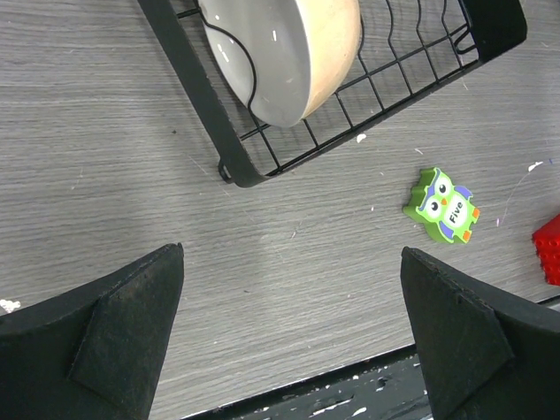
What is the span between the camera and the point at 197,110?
246 millimetres

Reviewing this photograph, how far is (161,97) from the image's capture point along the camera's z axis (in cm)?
27.2

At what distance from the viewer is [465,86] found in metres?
0.381

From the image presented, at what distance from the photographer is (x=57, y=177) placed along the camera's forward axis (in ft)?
0.810

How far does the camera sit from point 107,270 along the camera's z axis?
0.837 feet

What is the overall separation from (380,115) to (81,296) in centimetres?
26.5

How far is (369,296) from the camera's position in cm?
32.8

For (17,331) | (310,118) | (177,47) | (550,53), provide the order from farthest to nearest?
(550,53) → (310,118) → (177,47) → (17,331)

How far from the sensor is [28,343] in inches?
2.61

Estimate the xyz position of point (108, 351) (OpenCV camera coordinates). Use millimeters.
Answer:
(-41, 34, 93)

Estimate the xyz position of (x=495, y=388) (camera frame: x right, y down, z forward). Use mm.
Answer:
(45, 37, 77)

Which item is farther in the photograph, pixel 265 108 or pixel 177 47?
pixel 265 108

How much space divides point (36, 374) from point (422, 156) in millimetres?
347

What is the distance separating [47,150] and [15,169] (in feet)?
0.068

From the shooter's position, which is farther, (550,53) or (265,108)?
(550,53)

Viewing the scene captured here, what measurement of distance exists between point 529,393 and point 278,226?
24.0cm

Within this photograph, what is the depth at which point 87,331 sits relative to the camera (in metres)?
0.084

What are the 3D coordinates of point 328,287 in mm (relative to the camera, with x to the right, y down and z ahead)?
(40, 64, 314)

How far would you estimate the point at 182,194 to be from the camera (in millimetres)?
275

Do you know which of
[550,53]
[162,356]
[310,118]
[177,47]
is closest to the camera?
[162,356]

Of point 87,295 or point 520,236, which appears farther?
point 520,236

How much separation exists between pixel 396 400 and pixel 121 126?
0.318 meters
